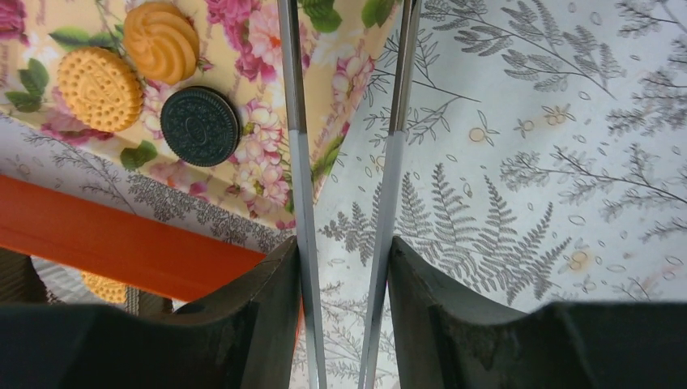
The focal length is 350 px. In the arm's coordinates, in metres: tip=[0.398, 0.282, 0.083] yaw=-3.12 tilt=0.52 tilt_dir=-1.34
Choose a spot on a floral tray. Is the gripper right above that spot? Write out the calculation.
Floral tray: pixel (49, 27)
Spot straight below the gripper: (360, 183)
Offset right in the image ≈ -0.182 m
Offset up in the image ≈ 0.093 m
Image right, in the arm's axes = (cos(yaw), sin(yaw)) = (cos(-3.12), sin(-3.12)) = (-1.000, -0.022)
Image up, in the arm's axes = (-sin(yaw), cos(yaw)) = (0.022, -1.000)
Move = offset right × image right + offset up × image up = -0.182 × (-1.000, -0.022) + 0.093 × (0.022, -1.000) = (0.184, -0.089) m
Target = tip + move = (0.398, 0.282) + (0.184, -0.089) = (0.582, 0.193) m
Distance to move = √(0.184² + (-0.089)²) = 0.204 m
Lined up (within 0.02 m)? 0.204 ≥ 0.02, so no
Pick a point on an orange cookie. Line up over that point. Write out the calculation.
Orange cookie: pixel (99, 84)
Spot straight below the gripper: (360, 183)
Offset right in the image ≈ -0.150 m
Offset up in the image ≈ 0.062 m
Image right, in the arm's axes = (cos(yaw), sin(yaw)) = (cos(-3.12), sin(-3.12)) = (-1.000, -0.022)
Image up, in the arm's axes = (-sin(yaw), cos(yaw)) = (0.022, -1.000)
Move = offset right × image right + offset up × image up = -0.150 × (-1.000, -0.022) + 0.062 × (0.022, -1.000) = (0.151, -0.059) m
Target = tip + move = (0.398, 0.282) + (0.151, -0.059) = (0.549, 0.223) m
Distance to move = √(0.151² + (-0.059)²) = 0.162 m
Lined up already (within 0.02 m)? 0.162 ≥ 0.02, so no
